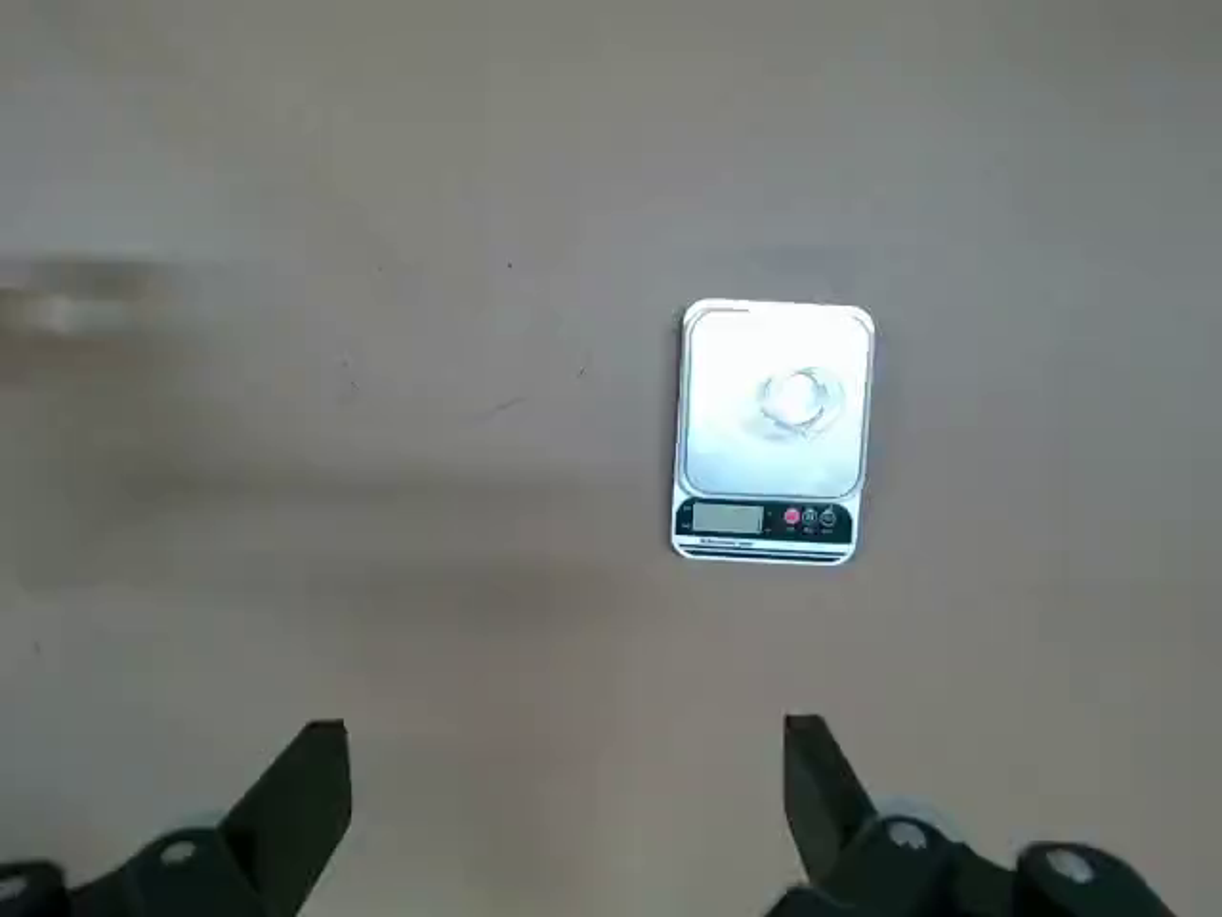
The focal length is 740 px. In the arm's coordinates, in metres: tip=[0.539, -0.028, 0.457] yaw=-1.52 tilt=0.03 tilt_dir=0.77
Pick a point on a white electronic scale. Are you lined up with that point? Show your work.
White electronic scale: at (734, 432)
Spot straight below the gripper: (616, 478)
Gap right in the image ≈ 0.091 m
Gap up in the image ≈ 0.038 m
Image right, in the arm's axes = (cos(yaw), sin(yaw)) = (cos(-1.52), sin(-1.52)) = (0.051, -0.999)
Image up, in the arm's axes = (-sin(yaw), cos(yaw)) = (0.999, 0.051)
Move = gap right × image right + gap up × image up = 0.091 × (0.051, -0.999) + 0.038 × (0.999, 0.051) = (0.043, -0.089) m
Target = tip + move = (0.539, -0.028) + (0.043, -0.089) = (0.582, -0.117) m
Distance to move = √(0.043² + (-0.089)²) = 0.099 m
Lined up (within 0.02 m)? 0.099 ≥ 0.02, so no
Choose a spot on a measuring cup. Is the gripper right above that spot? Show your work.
Measuring cup: at (802, 400)
Spot straight below the gripper: (616, 478)
Gap right in the image ≈ 0.142 m
Gap up in the image ≈ 0.063 m
Image right, in the arm's axes = (cos(yaw), sin(yaw)) = (cos(-1.52), sin(-1.52)) = (0.051, -0.999)
Image up, in the arm's axes = (-sin(yaw), cos(yaw)) = (0.999, 0.051)
Move = gap right × image right + gap up × image up = 0.142 × (0.051, -0.999) + 0.063 × (0.999, 0.051) = (0.070, -0.139) m
Target = tip + move = (0.539, -0.028) + (0.070, -0.139) = (0.609, -0.167) m
Distance to move = √(0.070² + (-0.139)²) = 0.156 m
Lined up (within 0.02 m)? 0.156 ≥ 0.02, so no
